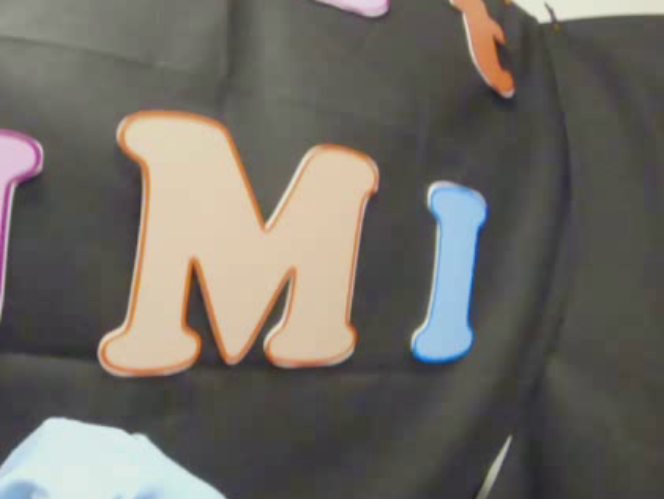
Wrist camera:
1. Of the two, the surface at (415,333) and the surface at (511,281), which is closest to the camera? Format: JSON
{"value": "surface at (415,333)"}
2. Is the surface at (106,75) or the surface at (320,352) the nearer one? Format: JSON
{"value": "surface at (106,75)"}
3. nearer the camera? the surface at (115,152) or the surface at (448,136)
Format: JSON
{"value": "surface at (115,152)"}
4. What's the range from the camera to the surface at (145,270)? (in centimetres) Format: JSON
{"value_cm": 49.2}
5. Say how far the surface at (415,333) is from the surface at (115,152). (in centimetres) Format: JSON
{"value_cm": 46.5}
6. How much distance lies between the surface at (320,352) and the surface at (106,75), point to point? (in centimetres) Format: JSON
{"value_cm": 43.2}
